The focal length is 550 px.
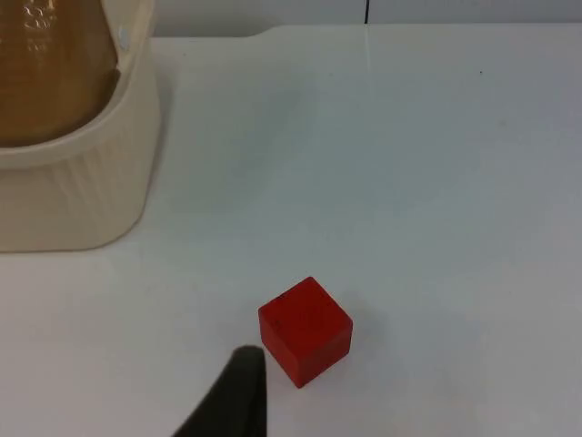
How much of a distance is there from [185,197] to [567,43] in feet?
1.697

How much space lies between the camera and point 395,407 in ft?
1.277

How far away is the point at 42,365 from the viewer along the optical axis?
415 mm

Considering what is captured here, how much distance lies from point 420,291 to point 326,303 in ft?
0.342

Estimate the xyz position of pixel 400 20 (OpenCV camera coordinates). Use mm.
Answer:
(144, -279, 729)

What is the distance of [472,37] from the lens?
708 mm

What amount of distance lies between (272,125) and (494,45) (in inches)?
12.24

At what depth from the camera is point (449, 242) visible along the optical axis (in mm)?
487

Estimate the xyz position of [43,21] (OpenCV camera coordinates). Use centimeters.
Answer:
(-16.4, -14.1, 37.1)

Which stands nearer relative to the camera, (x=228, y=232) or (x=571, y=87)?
(x=228, y=232)

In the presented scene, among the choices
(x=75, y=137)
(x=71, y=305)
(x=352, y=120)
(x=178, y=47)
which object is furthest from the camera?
(x=178, y=47)

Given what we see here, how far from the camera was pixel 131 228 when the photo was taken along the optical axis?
0.504 meters

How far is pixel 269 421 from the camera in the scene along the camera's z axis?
0.385 m

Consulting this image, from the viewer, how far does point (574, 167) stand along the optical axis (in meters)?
0.545

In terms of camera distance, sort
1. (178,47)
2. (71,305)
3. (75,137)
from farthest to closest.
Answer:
1. (178,47)
2. (71,305)
3. (75,137)

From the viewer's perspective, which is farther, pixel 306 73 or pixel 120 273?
pixel 306 73

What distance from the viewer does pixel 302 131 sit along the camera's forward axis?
1.938 ft

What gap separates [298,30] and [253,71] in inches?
4.24

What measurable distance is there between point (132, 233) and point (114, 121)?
12.3cm

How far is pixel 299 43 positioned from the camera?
0.706 meters

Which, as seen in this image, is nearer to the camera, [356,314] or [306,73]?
[356,314]

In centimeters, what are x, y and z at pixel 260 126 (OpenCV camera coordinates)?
(-3.2, -11.7, 59.9)

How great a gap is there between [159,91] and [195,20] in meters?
0.150
